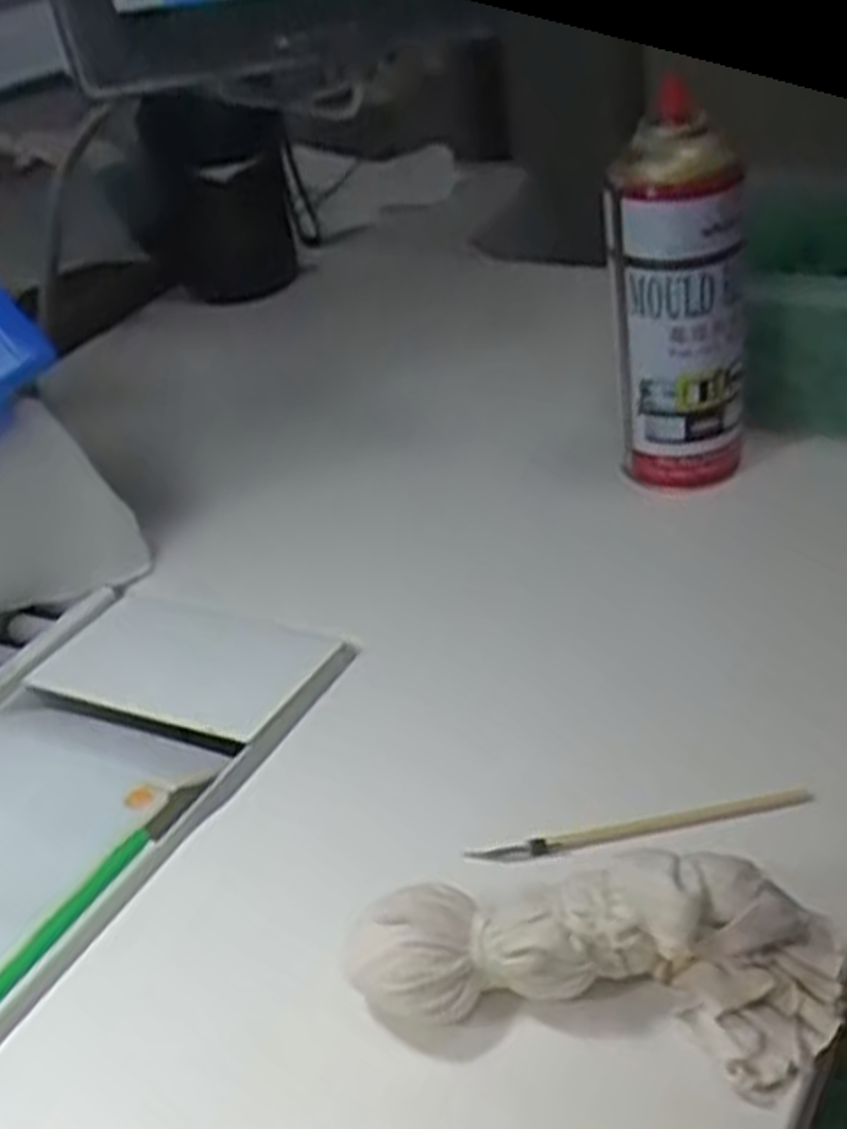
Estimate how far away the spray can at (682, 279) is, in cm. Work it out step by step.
Opposite edges: (673, 74), (673, 487)
Actual size ≈ 20.4 cm
Apparent size = 487 - 74 = 413 px
Focal length ≈ 1240 px
Distance = focal length · actual size / apparent size = 1240 · 20.4 / 413 = 61.2 cm
